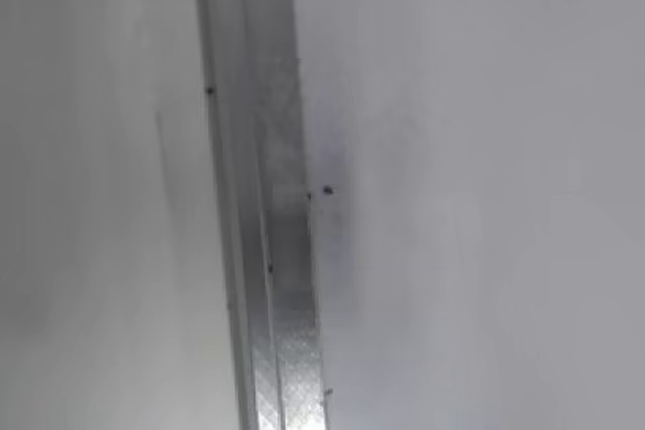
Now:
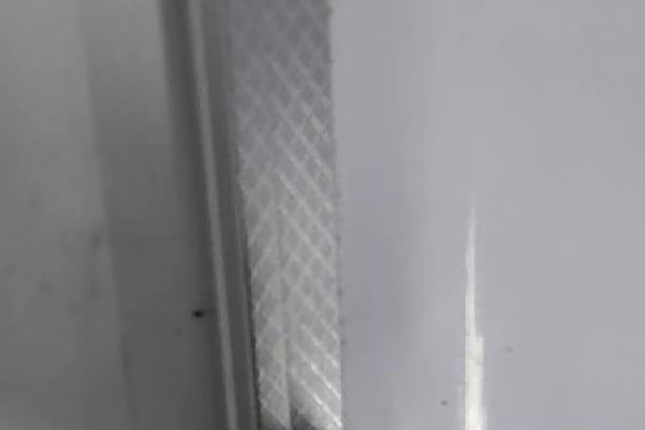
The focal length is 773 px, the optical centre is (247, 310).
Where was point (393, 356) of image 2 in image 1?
[343, 118]
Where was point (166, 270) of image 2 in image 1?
[178, 44]
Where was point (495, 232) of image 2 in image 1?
[424, 26]
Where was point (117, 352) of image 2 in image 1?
[144, 99]
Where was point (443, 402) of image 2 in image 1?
[386, 158]
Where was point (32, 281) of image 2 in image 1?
[91, 44]
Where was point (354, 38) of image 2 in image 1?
out of view
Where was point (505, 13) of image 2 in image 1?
out of view
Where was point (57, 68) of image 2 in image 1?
out of view
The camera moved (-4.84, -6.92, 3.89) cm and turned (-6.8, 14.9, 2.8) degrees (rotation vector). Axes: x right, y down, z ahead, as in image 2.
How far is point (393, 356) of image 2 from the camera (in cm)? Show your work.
Match in image 1: (343, 118)
Lens distortion: small
With the camera's turn undone = (343, 118) rotated by (6.8, -14.9, -2.8) degrees = (128, 16)
Shift in y = 16 - 356 = -340 px
Pixels from centre = 16 - 310 = -294 px
Depth = (focal length * move down - pixels from centre * move ahead) / shift = (773 * (-6.92) - (-294) * 3.89) / (-340) = (-5349.16 - (-1143.66)) / (-340) = -4205.5 / (-340) = 12.4 cm
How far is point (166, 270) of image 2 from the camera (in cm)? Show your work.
Match in image 1: (178, 44)
Lens distortion: small
With the camera's turn undone = (178, 44) rotated by (6.8, -14.9, -2.8) degrees = (-61, -76)
Shift in y = -76 - 270 = -346 px
Pixels from centre = -76 - 310 = -386 px
Depth = (focal length * move down - pixels from centre * move ahead) / shift = (773 * (-6.92) - (-386) * 3.89) / (-346) = (-5349.16 - (-1501.54)) / (-346) = -3847.62 / (-346) = 11.1 cm
